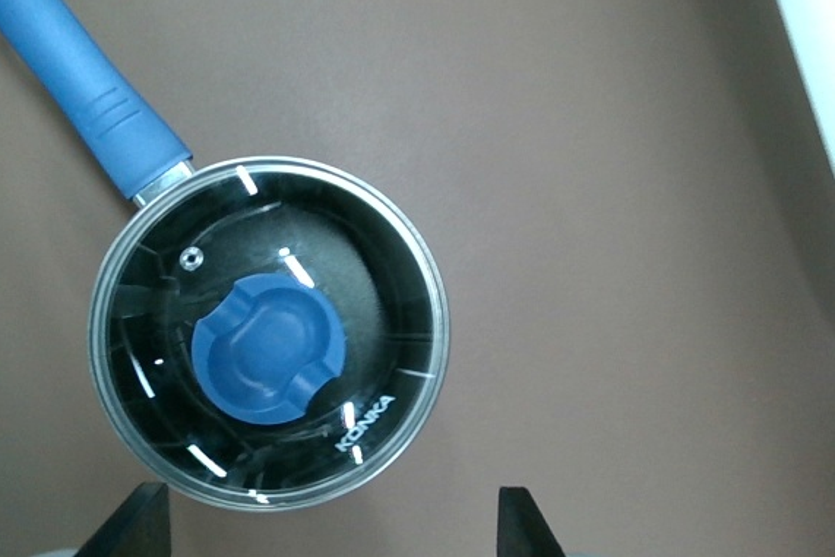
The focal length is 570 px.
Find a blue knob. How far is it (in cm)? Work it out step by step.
Position in the image: (266, 354)
Edges: (215, 403), (321, 294)
Apparent span = √((321 − 215)² + (403 − 294)²) = 152 px
Physical span ≈ 6.0 cm
Depth = focal length × physical span ÷ apparent span = 570 × 6.0 ÷ 152 = 22.5 cm
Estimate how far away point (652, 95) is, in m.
0.390
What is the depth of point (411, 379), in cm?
30.0
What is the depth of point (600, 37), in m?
0.384
